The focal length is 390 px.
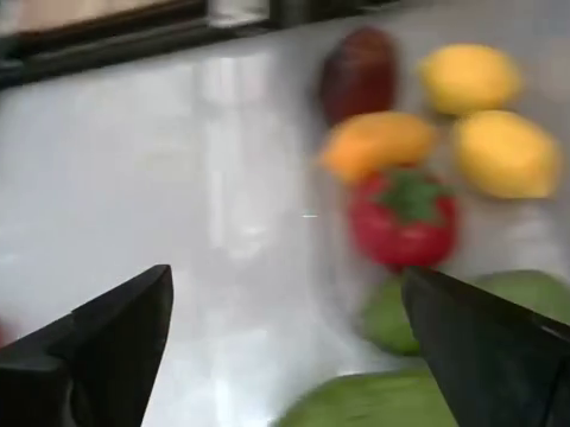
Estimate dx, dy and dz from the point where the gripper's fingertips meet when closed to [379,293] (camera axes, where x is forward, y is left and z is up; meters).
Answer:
(0.113, -0.052, -0.025)

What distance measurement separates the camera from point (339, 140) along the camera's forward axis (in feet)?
0.85

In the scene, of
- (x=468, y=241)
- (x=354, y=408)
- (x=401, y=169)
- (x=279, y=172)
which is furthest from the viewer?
(x=279, y=172)

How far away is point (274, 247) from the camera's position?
27.9 centimetres

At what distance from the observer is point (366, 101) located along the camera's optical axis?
277mm

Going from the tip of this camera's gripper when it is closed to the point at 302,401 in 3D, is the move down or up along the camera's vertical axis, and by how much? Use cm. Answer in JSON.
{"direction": "down", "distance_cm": 7.7}

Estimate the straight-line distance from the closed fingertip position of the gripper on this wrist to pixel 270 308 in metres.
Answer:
0.16

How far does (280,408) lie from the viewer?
9.13 inches

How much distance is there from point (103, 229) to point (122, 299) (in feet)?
0.83

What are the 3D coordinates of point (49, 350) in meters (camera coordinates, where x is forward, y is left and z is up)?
(0.057, 0.037, -0.022)

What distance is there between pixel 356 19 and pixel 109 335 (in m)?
0.38

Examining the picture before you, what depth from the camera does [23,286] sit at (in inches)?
11.42

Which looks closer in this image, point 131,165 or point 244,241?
point 244,241

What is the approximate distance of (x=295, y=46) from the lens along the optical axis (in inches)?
14.44

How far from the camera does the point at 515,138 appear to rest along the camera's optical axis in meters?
0.24

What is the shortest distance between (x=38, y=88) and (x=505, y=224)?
0.45 metres

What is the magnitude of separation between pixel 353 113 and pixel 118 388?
9.76 inches

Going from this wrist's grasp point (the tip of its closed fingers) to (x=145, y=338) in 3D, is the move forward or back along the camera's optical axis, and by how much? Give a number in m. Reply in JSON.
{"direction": "back", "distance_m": 0.027}

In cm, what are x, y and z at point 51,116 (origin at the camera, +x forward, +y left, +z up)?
(37.1, 23.8, 9.9)

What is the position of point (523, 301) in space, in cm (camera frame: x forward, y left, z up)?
(20.8, -12.2, -4.6)

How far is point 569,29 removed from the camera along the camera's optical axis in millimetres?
329

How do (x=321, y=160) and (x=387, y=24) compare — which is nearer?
(x=321, y=160)

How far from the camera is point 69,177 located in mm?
333

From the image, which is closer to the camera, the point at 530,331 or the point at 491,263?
the point at 530,331

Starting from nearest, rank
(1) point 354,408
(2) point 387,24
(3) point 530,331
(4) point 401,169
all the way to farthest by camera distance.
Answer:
(3) point 530,331 → (1) point 354,408 → (4) point 401,169 → (2) point 387,24

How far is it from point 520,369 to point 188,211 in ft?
0.86

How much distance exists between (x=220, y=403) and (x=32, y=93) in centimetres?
37.3
